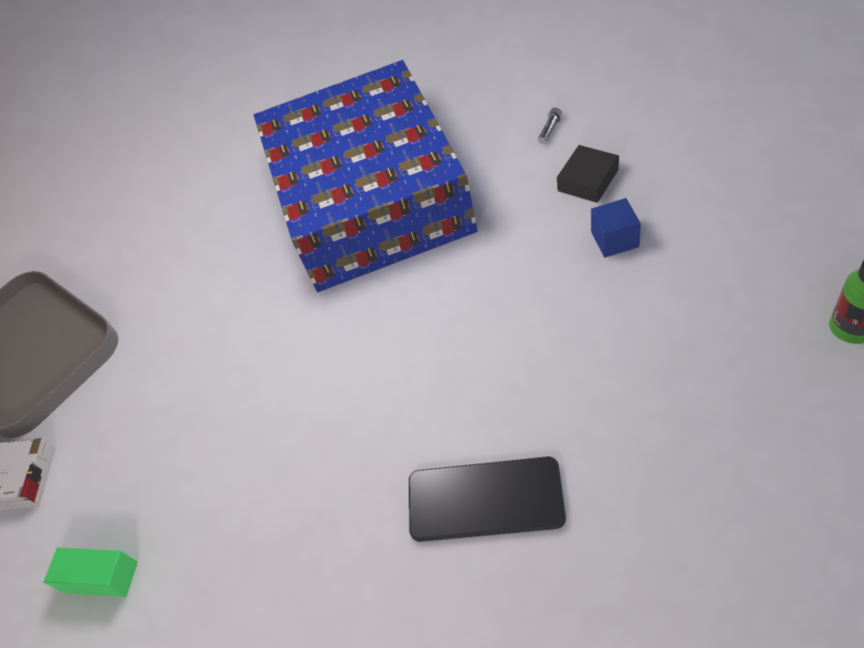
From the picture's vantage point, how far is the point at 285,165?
0.94m

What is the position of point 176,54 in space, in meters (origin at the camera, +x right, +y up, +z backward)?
(-0.438, 0.463, -1.313)

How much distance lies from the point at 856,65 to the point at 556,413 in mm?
645

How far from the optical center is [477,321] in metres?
0.88

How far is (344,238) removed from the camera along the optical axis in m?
0.89

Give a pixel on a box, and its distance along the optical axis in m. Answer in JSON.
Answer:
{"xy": [588, 173], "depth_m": 0.942}

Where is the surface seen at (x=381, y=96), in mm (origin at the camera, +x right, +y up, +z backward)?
(-66, 293, -986)

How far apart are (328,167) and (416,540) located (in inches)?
17.86

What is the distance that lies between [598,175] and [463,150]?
20.1cm

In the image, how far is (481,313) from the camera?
0.88 metres

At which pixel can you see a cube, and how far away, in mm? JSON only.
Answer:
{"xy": [616, 228], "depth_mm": 862}

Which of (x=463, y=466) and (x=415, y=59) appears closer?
(x=463, y=466)

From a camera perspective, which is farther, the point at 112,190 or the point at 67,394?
the point at 112,190

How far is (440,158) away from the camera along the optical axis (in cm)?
89.9

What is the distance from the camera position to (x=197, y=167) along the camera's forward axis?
3.694ft

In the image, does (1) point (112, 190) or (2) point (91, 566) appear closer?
(2) point (91, 566)

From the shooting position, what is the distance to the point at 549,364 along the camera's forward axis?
2.709 ft

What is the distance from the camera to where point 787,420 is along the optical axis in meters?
0.74

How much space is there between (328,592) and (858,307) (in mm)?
575
